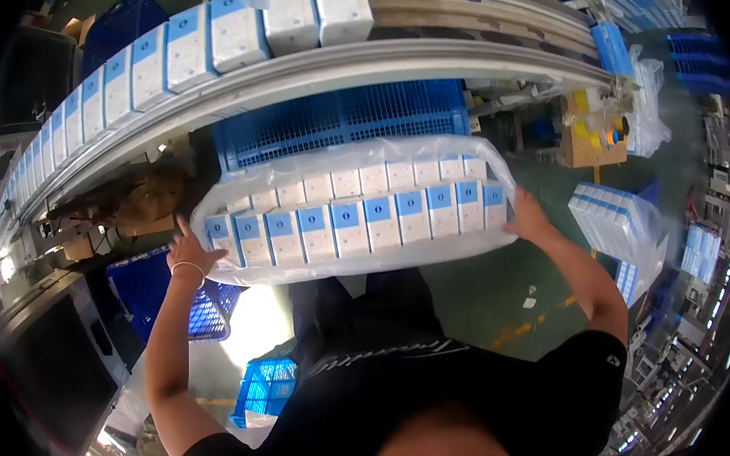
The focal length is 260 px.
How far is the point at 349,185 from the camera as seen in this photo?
0.585 meters

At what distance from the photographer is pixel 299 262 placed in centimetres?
51.7

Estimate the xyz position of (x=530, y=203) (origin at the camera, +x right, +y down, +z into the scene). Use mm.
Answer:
(353, -50, 473)

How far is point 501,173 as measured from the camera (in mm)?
511

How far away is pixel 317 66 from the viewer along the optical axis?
32.2 centimetres

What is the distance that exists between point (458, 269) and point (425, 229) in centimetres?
124.5

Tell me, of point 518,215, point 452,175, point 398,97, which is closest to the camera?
point 518,215

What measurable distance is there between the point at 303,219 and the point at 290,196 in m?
0.103

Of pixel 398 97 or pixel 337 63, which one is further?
pixel 398 97

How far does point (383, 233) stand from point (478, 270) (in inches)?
53.38

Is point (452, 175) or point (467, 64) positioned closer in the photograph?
point (467, 64)

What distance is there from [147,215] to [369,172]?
0.863 metres

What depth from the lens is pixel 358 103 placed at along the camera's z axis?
706 mm

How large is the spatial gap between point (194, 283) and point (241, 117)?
527 mm

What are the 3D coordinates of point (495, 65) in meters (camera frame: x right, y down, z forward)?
(0.236, -0.290, 0.356)

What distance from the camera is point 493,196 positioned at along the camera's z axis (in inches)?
20.96

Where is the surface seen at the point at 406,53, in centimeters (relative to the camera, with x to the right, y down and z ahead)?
(6.5, -26.6, 32.8)

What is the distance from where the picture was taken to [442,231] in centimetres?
54.1

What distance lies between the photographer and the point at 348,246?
526 millimetres

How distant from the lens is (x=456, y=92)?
71.2 cm

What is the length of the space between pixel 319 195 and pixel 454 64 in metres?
0.396

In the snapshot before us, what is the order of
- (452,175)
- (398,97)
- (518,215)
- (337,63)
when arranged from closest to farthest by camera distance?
(337,63), (518,215), (452,175), (398,97)
